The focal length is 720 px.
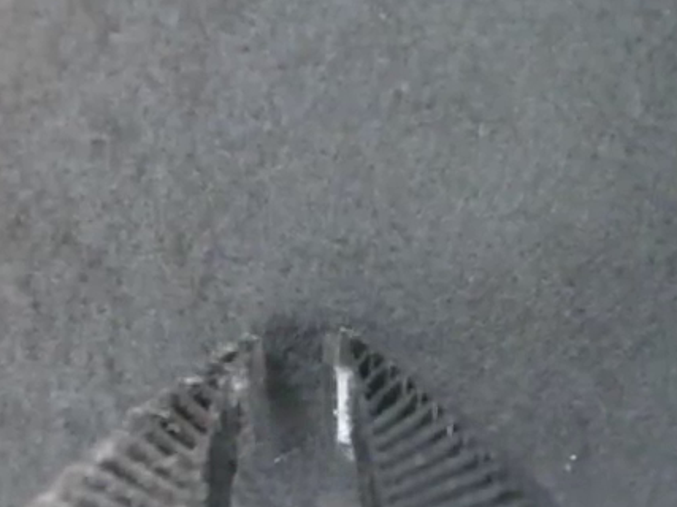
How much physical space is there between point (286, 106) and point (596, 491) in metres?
0.095

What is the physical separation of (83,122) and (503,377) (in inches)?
3.46

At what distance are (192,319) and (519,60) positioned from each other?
7.3cm

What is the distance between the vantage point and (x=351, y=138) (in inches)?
4.90

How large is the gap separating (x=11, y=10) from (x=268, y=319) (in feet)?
0.217

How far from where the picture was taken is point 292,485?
136mm

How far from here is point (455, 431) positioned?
101mm

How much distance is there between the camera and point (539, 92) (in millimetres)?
127

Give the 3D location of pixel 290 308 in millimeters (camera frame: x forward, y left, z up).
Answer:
(129, 9, -10)

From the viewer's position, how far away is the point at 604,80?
12.7cm

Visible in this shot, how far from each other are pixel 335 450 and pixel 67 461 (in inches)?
1.94

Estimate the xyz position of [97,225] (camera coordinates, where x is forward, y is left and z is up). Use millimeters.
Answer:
(123, 41, 5)

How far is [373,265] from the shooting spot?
12.9cm

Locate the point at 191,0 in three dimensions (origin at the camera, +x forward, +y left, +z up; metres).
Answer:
(0.118, 0.024, 0.041)

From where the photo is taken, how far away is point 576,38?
0.412 ft

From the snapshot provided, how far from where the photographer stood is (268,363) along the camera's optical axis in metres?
0.130

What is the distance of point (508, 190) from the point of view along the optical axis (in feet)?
0.424
